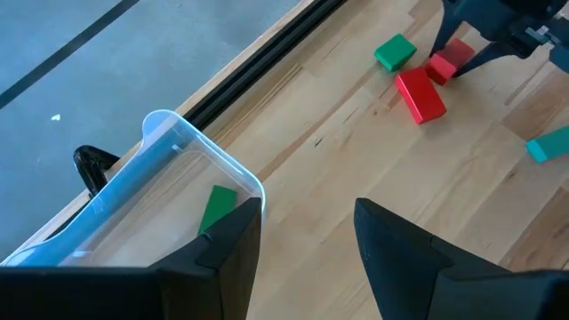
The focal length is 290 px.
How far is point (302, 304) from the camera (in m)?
0.284
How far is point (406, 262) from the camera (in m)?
0.072
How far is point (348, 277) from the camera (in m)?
0.287
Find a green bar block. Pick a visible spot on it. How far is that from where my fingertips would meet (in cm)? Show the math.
Where the fingertips would meet: at (313, 213), depth ~ 11.0 cm
Green bar block: at (548, 147), depth ~ 29.2 cm
Ahead = object depth - fingertip depth = 29.2 - 11.0 = 18.2 cm
Right of the fingertips ~ 25.8 cm
Down from the fingertips ~ -3.5 cm
Distance = sqrt(ahead**2 + right**2 + down**2) = sqrt(18.2**2 + 25.8**2 + (-3.5)**2) = 31.8 cm
